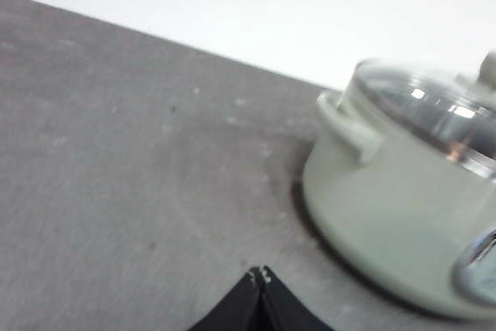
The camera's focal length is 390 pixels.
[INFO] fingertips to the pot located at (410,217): 0.193 m
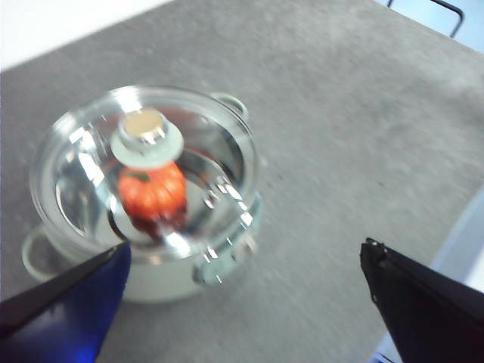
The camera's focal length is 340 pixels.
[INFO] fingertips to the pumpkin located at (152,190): 0.284 m
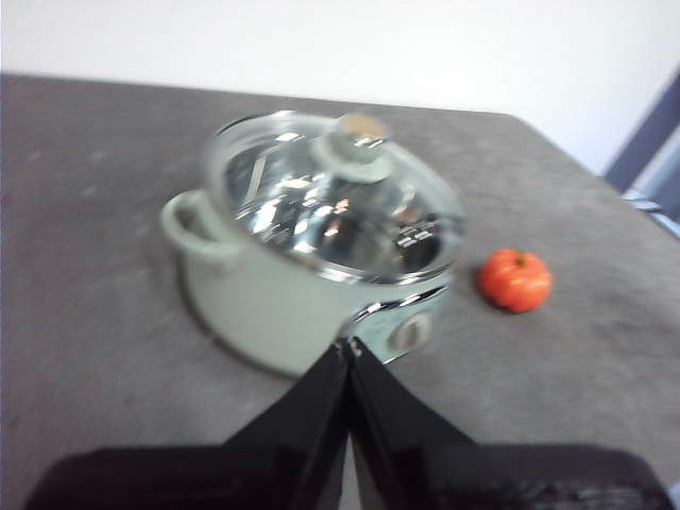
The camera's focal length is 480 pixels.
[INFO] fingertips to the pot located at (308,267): 0.207 m
